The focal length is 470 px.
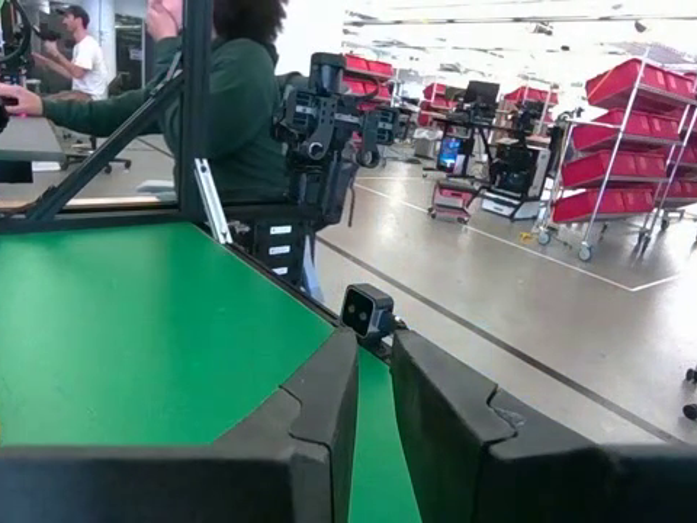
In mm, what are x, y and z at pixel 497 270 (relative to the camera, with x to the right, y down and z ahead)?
(1080, 69, 3460)

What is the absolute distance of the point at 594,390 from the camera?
2128mm

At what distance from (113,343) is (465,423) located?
0.420 meters

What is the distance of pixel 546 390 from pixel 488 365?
10.40 inches

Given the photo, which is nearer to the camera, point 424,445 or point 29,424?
point 424,445

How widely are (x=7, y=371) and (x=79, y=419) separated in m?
0.089

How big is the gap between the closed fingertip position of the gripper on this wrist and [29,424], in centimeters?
31.2

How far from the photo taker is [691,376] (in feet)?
7.610

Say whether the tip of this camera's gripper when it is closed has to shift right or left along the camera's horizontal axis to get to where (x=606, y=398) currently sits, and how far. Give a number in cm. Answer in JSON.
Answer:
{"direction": "right", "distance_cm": 111.5}

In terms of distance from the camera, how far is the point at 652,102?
3867 mm

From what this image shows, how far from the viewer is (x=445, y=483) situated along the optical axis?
0.072 meters

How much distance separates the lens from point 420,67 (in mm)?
5182

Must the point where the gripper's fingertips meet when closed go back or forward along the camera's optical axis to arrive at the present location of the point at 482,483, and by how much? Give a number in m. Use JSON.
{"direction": "back", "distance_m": 0.051}

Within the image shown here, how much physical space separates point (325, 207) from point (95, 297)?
53.2 cm

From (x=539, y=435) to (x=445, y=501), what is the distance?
0.021m

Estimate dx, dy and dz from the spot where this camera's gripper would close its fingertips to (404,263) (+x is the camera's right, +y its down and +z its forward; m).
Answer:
(0.380, -0.005, 3.201)

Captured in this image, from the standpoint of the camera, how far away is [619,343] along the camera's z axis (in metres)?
2.604

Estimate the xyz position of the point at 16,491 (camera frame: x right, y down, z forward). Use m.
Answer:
(-0.025, 0.017, 0.034)

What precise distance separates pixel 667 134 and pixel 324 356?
189.46 inches

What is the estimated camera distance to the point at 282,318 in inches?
19.82

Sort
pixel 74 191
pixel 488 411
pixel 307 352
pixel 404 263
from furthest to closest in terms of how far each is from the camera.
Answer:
pixel 404 263, pixel 74 191, pixel 307 352, pixel 488 411

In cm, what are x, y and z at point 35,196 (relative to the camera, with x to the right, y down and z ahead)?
(-50.0, -10.3, 73.0)

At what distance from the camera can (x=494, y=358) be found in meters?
2.271

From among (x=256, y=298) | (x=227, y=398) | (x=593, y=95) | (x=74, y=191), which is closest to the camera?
(x=227, y=398)

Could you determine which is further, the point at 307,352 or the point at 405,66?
the point at 405,66

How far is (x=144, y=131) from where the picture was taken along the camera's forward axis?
2.462ft

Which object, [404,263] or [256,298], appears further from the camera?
[404,263]
